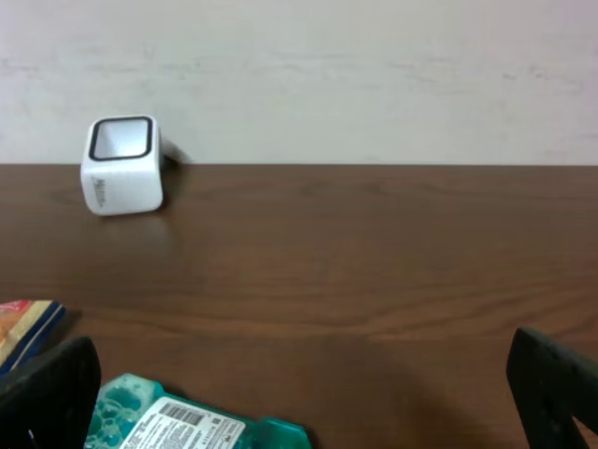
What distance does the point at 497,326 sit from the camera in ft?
1.06

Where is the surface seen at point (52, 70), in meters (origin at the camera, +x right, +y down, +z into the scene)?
(-0.335, -0.210, 0.543)

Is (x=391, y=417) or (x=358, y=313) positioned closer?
(x=391, y=417)

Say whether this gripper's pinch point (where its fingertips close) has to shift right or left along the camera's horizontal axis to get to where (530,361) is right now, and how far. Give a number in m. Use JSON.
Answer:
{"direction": "right", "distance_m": 0.051}

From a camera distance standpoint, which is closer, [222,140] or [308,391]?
[308,391]

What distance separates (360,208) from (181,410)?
327 mm

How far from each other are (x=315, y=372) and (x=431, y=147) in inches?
16.60

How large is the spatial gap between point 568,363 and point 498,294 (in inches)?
12.12

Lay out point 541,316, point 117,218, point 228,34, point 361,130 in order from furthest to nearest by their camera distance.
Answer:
point 361,130 > point 228,34 > point 117,218 > point 541,316

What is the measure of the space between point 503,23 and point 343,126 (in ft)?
0.79

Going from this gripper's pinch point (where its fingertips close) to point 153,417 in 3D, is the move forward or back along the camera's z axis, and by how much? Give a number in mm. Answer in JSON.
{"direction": "forward", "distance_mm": 118}

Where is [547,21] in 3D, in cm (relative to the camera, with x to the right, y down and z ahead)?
(31.8, -25.9, 51.3)

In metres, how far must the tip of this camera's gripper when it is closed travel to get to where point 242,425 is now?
0.14

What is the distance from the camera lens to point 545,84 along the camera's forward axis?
553 millimetres

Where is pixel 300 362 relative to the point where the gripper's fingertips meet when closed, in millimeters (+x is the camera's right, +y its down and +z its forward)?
(2, 66, 201)

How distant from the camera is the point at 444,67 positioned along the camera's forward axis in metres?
0.54

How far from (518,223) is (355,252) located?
20.1 cm

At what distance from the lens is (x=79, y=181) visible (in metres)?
0.56

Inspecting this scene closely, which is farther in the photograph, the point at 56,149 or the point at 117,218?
the point at 56,149

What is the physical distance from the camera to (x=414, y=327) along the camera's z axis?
0.32m

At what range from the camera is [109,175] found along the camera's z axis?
44.7cm

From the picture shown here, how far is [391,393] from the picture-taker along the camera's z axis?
0.894 feet

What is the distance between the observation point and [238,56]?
20.76 inches

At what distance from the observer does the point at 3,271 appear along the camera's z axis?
39.1cm

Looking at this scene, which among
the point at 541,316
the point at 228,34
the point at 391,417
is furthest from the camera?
the point at 228,34

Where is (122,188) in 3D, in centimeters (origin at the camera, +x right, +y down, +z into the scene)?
(-20.0, -4.0, 45.6)

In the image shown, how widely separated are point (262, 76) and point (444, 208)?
0.958ft
